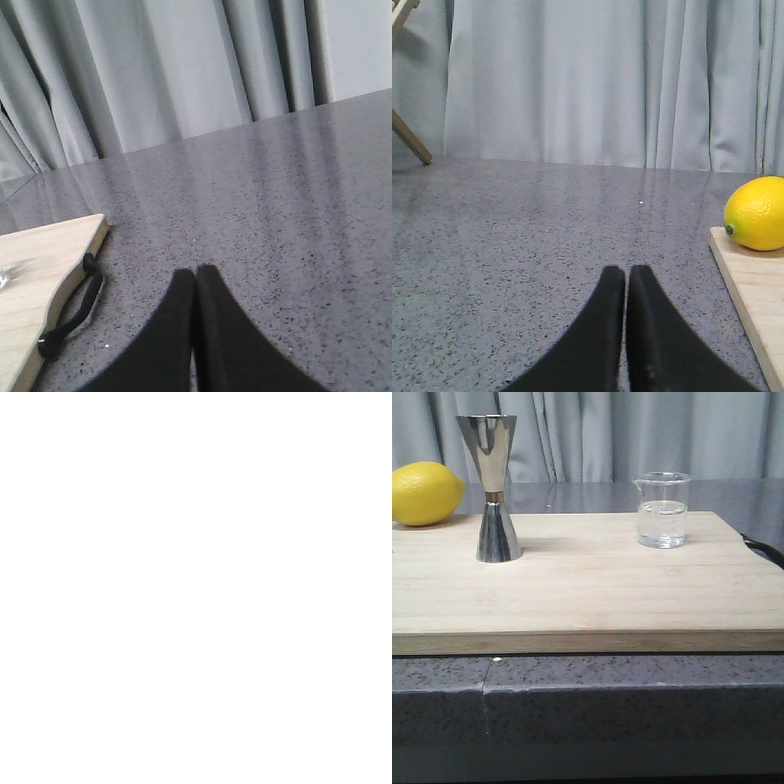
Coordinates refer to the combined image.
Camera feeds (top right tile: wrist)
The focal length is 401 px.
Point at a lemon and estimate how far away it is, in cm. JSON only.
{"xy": [767, 212], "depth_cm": 35.0}
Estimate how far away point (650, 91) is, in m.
0.72
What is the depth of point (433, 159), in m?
0.71
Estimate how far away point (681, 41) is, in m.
0.68
